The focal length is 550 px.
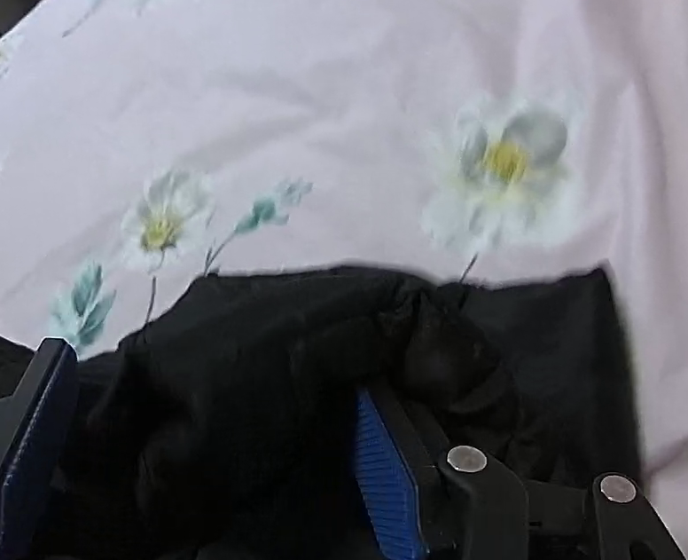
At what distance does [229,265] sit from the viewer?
367 millimetres

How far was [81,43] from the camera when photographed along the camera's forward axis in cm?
66.9

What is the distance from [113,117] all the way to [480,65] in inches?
15.80

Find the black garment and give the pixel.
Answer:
(293,417)

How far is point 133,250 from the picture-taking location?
426 millimetres

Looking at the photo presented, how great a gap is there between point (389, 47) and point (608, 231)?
204mm

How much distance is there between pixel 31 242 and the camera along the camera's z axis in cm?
51.4

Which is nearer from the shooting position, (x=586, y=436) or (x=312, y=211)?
(x=586, y=436)

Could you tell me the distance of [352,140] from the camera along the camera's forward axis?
1.144ft

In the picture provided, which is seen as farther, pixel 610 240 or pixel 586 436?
pixel 610 240

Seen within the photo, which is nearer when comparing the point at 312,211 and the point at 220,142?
the point at 312,211

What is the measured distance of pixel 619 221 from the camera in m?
0.24

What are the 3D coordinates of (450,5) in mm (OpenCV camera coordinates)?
(84, -184, 341)

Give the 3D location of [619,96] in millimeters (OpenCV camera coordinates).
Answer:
(153, -89, 253)

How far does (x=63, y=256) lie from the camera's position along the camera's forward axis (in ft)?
1.57

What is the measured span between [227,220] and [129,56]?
1.093 feet

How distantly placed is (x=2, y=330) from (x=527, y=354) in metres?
0.50

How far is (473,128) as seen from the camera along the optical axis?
30.3 centimetres
